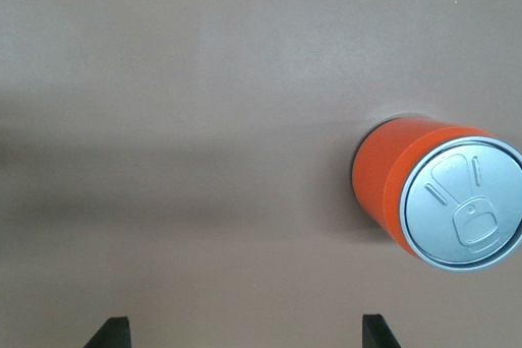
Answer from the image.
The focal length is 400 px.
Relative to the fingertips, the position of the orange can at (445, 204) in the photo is higher.
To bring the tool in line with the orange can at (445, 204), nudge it right.
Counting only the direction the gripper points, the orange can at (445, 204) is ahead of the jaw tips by 11.3 inches.
